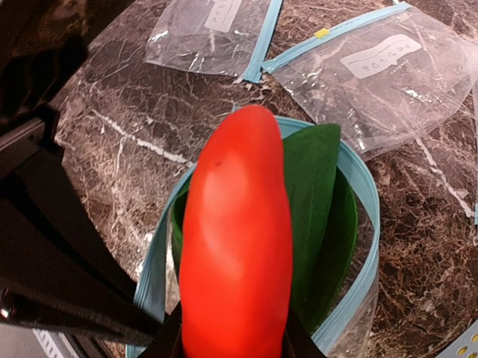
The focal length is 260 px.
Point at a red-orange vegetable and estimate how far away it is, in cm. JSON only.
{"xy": [236, 259], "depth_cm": 5.3}
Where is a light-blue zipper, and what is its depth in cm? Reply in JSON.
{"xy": [372, 16], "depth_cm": 20.6}
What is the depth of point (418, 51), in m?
0.175
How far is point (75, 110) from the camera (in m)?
0.306
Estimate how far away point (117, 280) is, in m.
0.074
